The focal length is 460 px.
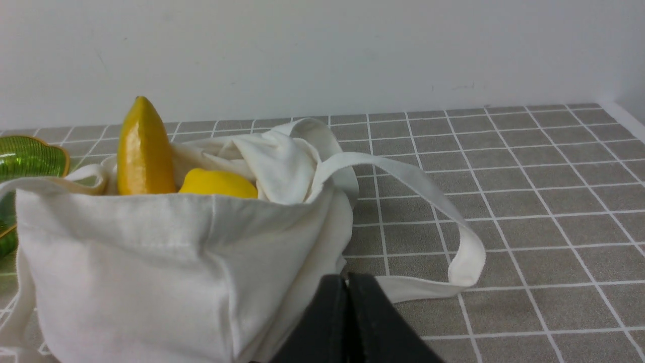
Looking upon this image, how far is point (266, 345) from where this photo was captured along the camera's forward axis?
0.943ft

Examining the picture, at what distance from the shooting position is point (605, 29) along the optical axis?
0.527 metres

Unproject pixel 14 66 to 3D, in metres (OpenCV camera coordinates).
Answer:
(-0.381, -0.148, 0.567)

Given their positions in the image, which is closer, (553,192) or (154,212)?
(154,212)

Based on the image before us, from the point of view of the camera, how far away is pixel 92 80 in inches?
22.79

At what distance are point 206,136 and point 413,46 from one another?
0.279 meters

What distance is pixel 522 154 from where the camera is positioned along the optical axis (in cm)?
50.0

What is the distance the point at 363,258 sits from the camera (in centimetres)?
37.5

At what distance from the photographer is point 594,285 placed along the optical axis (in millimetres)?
342

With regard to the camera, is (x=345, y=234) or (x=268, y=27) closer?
(x=345, y=234)

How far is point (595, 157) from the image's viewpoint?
490mm

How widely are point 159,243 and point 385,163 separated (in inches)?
5.87

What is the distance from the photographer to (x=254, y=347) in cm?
27.6

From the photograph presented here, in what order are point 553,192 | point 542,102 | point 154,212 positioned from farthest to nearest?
point 542,102
point 553,192
point 154,212

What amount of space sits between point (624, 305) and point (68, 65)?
0.626m

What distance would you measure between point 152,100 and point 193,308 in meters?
0.403

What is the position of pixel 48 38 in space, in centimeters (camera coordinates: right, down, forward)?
(-32.7, -17.5, 54.5)

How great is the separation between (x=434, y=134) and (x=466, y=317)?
0.273 metres

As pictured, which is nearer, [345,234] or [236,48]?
[345,234]

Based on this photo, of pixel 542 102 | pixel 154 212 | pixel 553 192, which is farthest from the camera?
pixel 542 102

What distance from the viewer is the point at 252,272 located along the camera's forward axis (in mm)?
272

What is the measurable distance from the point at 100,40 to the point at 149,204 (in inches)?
14.71

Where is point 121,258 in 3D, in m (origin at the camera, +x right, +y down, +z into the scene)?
(-0.119, 0.043, 0.271)
